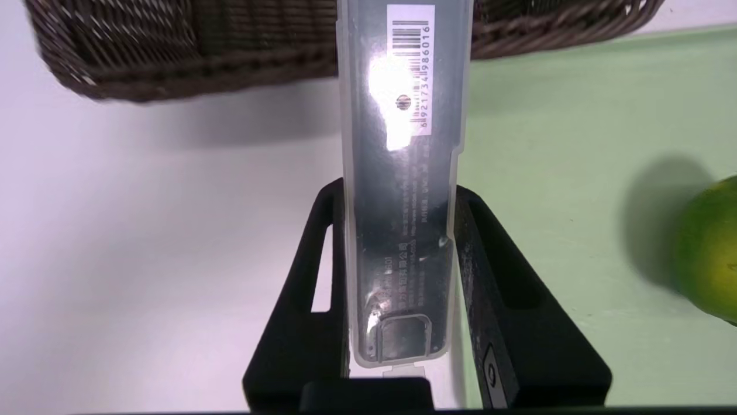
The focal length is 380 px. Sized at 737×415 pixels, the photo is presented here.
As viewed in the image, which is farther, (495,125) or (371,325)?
(495,125)

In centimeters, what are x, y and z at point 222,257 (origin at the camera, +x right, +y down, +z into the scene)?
(-10.9, 3.7, 28.1)

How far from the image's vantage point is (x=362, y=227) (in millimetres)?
142

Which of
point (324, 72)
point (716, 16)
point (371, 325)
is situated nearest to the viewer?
point (371, 325)

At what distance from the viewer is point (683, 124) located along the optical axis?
245 mm

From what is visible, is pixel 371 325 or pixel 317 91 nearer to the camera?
pixel 371 325

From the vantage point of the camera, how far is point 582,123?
252 millimetres

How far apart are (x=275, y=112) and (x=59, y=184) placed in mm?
183

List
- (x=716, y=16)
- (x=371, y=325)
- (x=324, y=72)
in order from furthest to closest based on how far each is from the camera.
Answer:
(x=716, y=16)
(x=324, y=72)
(x=371, y=325)

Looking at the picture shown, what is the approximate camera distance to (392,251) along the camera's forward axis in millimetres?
146

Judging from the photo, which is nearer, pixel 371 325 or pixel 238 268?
pixel 371 325

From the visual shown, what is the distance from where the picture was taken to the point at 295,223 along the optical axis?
0.275 metres

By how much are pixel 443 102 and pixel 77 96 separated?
0.305 meters

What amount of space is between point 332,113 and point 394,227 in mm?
154

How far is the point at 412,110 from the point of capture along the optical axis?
0.131m

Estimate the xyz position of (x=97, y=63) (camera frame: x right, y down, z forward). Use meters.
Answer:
(-0.137, -0.073, 0.189)

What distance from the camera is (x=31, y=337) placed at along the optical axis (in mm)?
297

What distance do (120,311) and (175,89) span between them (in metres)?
0.199

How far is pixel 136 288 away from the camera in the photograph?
28.8 centimetres

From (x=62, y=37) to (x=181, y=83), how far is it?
6.3cm

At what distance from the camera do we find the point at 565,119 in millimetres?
253

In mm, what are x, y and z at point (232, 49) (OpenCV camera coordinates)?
(-94, -110, 261)

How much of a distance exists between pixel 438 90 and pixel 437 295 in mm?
80
